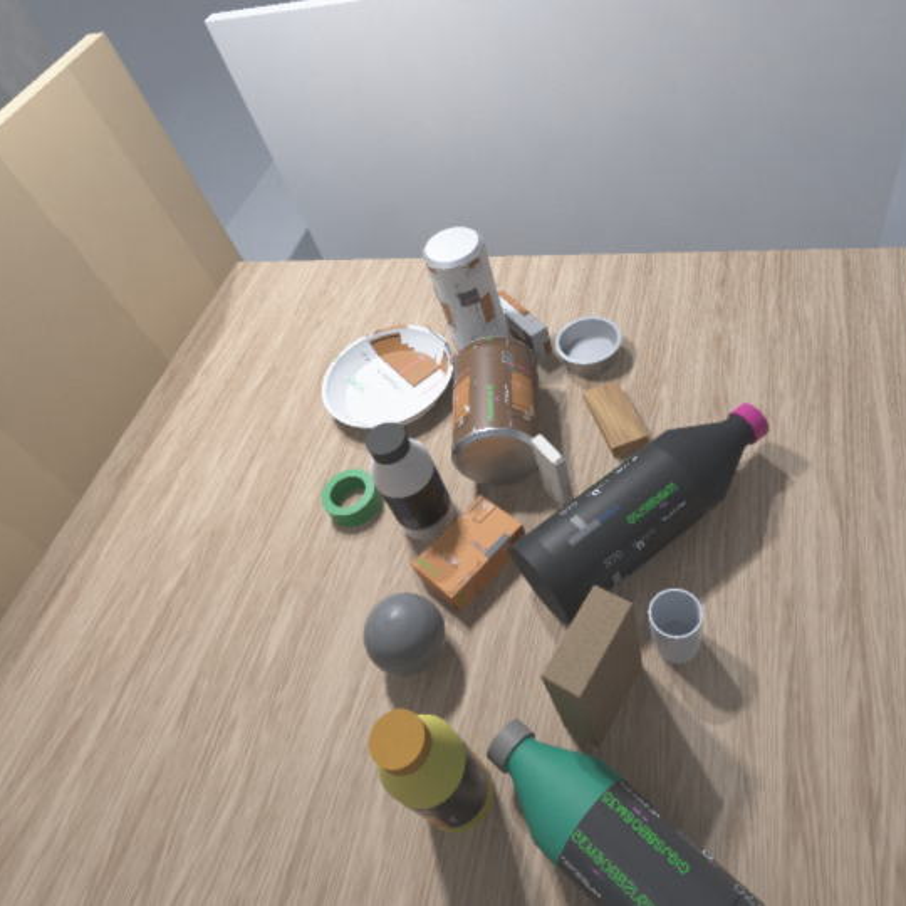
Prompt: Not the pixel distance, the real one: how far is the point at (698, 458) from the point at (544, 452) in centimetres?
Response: 11.1

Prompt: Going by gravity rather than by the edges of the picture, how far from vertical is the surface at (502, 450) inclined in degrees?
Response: 0

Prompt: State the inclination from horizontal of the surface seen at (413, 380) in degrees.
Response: 0

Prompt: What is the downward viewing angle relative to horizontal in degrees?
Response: 50

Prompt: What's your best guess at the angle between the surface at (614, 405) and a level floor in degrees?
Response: 0

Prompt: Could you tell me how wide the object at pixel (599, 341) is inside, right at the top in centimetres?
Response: 5.4

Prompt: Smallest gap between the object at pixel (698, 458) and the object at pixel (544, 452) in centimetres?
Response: 1.7

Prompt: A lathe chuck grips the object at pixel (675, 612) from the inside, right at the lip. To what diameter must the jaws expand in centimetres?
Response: 3.1

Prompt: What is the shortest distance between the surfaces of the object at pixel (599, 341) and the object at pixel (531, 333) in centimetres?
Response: 0.8

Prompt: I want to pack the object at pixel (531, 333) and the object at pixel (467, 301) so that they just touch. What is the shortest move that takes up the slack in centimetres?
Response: 0.5

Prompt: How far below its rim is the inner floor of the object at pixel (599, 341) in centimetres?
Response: 1.7

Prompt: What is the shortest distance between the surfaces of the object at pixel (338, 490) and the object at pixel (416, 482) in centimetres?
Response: 2.2

